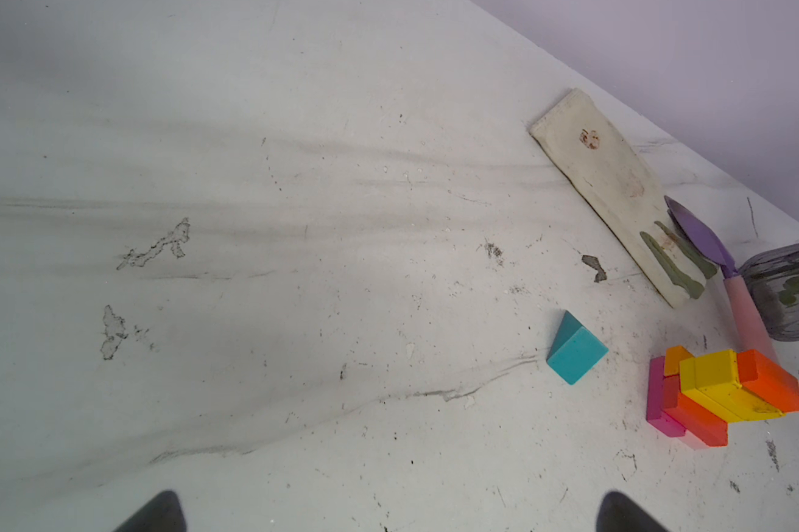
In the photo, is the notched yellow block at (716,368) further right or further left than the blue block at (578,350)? right
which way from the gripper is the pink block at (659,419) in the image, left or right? right
